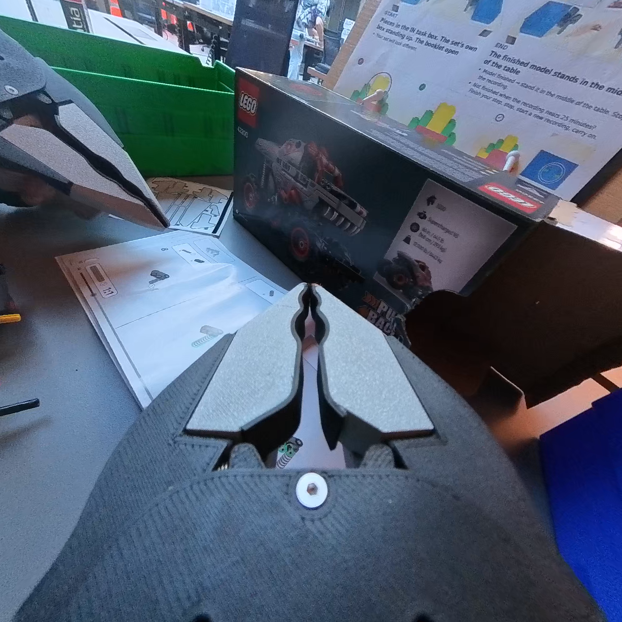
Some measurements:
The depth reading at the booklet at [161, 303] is 20.5 cm.
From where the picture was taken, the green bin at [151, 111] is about 28.9 cm away.
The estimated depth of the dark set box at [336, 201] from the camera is 20.2 cm.
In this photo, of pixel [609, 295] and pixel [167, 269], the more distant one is pixel [167, 269].
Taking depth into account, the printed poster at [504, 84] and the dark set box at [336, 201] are 20.3 cm apart.
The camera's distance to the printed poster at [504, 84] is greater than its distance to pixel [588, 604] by 19.8 cm.
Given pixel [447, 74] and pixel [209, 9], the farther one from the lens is pixel [209, 9].
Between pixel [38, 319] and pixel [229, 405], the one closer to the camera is pixel [229, 405].
